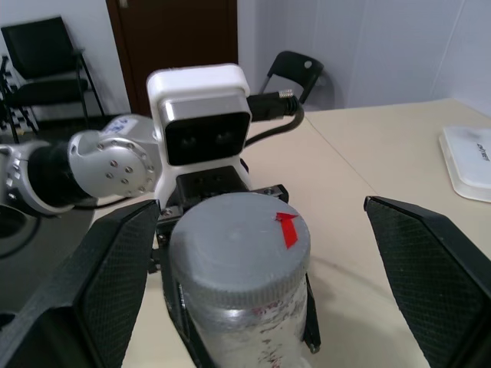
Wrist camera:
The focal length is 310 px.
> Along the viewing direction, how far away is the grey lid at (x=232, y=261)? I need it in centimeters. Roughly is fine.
The grey lid at (x=232, y=261) sits about 9 cm away.
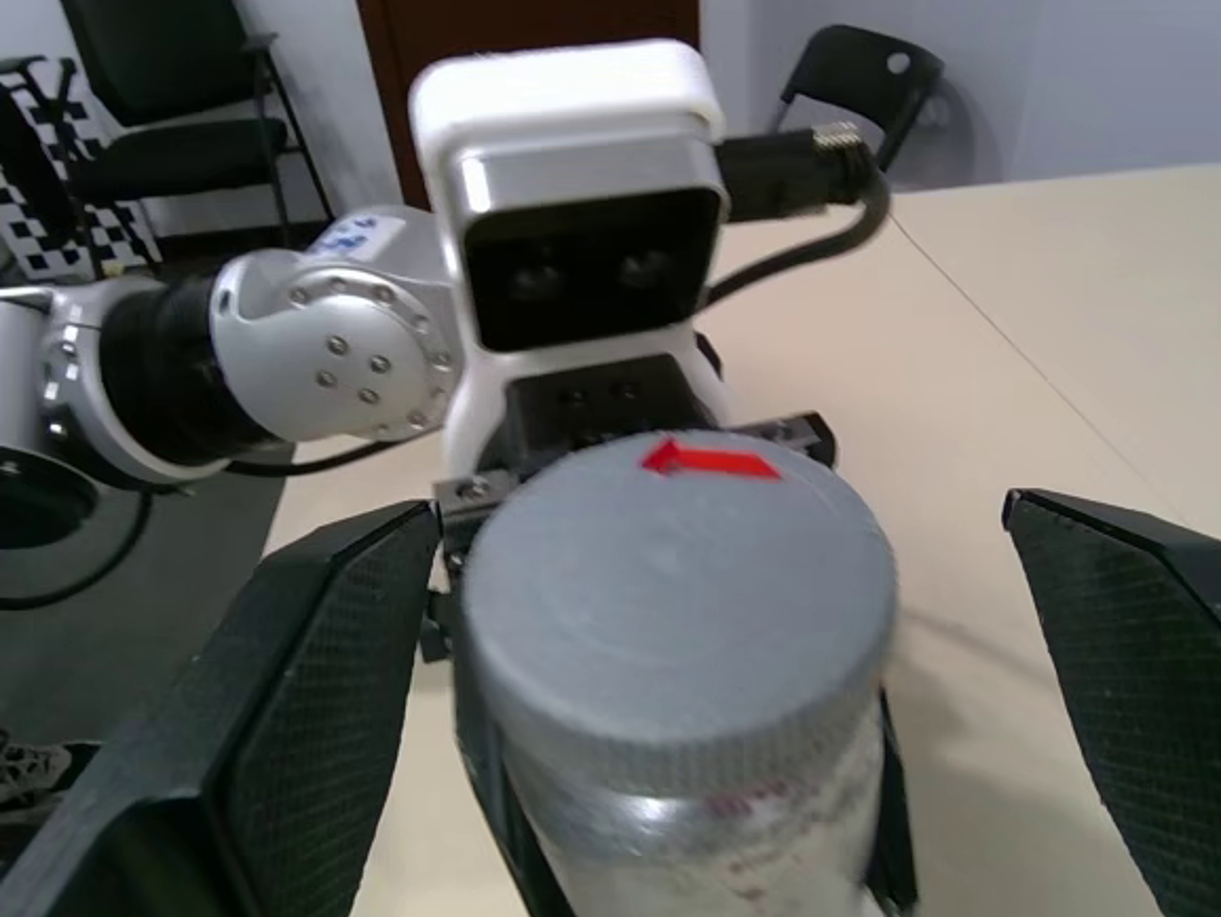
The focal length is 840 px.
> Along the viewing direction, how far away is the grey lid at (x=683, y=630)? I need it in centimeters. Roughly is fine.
The grey lid at (x=683, y=630) sits about 8 cm away.
